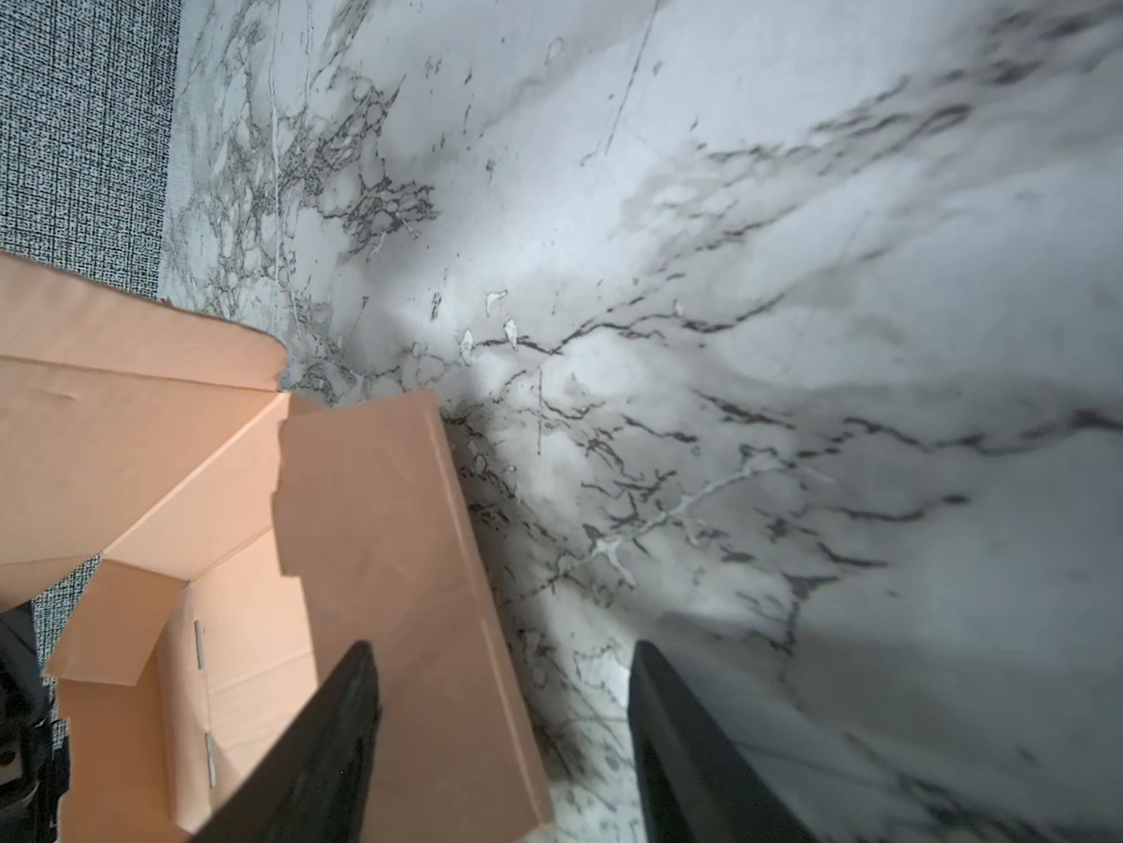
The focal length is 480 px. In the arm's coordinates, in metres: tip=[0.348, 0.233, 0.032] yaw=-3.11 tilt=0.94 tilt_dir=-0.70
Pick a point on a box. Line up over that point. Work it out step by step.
Box: at (69, 421)
Spot straight below the gripper: (576, 648)
Gap right in the picture ≈ -0.099 m
Gap up in the picture ≈ 0.048 m
Picture right, in the arm's axes = (cos(yaw), sin(yaw)) = (cos(-3.11), sin(-3.11)) = (-1.000, -0.032)
Picture up, in the arm's axes = (-sin(yaw), cos(yaw)) = (0.032, -1.000)
Move = gap right × picture right + gap up × picture up = -0.099 × (-1.000, -0.032) + 0.048 × (0.032, -1.000) = (0.101, -0.045) m
Goal = tip + move = (0.348, 0.233) + (0.101, -0.045) = (0.449, 0.188) m
Distance to move = √(0.101² + (-0.045)²) = 0.111 m
Lined up before moving (within 0.02 m)? 0.111 ≥ 0.02, so no
